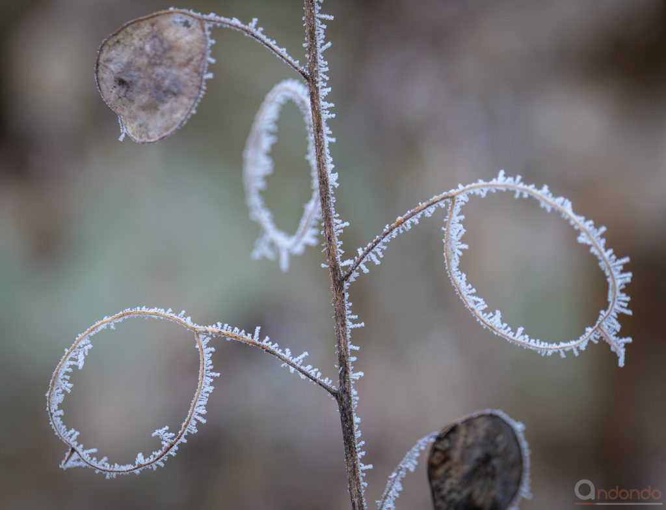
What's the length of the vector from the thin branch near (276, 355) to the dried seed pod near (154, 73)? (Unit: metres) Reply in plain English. Just about 0.066 metres.
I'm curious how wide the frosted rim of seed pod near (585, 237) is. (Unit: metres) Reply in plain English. It measures about 0.031 metres.
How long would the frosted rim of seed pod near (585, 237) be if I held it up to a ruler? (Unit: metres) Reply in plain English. Around 0.050 metres long.
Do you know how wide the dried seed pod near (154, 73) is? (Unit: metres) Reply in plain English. Close to 0.024 metres.
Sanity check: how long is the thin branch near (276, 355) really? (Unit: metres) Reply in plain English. It measures roughly 0.033 metres.
